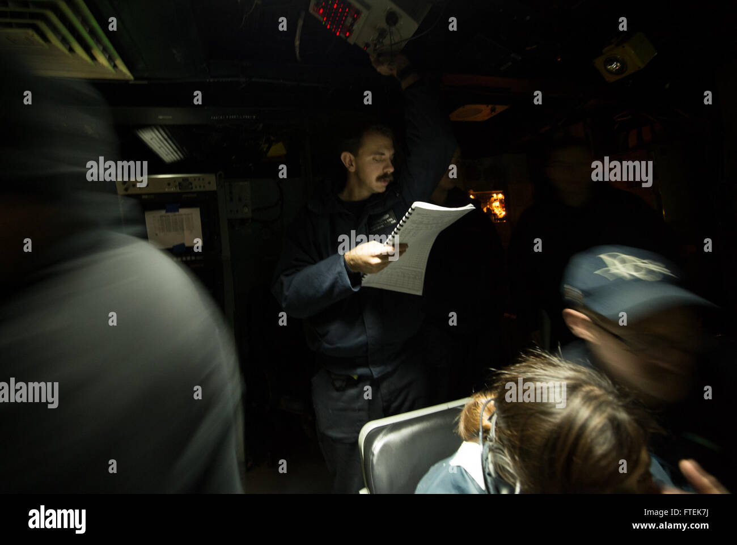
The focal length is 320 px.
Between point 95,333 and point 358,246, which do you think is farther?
point 358,246

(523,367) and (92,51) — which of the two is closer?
(523,367)

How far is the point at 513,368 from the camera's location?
1059mm

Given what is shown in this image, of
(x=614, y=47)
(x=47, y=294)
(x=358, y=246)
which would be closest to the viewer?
(x=47, y=294)

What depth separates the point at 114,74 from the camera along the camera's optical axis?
1496 millimetres

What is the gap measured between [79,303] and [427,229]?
1.01 meters

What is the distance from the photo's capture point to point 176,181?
209cm

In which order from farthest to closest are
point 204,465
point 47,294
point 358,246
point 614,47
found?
point 614,47 > point 358,246 > point 204,465 > point 47,294

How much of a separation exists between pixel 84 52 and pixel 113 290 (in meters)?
1.20

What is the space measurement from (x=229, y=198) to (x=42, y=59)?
1131 mm

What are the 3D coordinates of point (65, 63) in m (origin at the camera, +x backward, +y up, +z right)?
(-1.30, 0.85, -1.23)

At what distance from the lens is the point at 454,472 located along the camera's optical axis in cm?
94

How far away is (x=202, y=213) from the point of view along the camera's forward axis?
2.15 m

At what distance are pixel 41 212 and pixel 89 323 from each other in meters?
0.25

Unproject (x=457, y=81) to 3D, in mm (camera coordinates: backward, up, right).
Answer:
(-1990, 1184, 553)

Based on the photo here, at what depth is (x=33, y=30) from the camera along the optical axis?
106 centimetres

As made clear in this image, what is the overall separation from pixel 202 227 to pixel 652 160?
320cm

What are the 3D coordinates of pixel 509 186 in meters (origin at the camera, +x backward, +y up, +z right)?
(-3.02, 0.81, 1.33)

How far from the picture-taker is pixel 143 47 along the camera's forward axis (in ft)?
4.51

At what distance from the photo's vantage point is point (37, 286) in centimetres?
62

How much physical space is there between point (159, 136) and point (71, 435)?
2089mm

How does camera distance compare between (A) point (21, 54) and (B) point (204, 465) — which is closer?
(B) point (204, 465)

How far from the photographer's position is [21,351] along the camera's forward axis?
600 mm
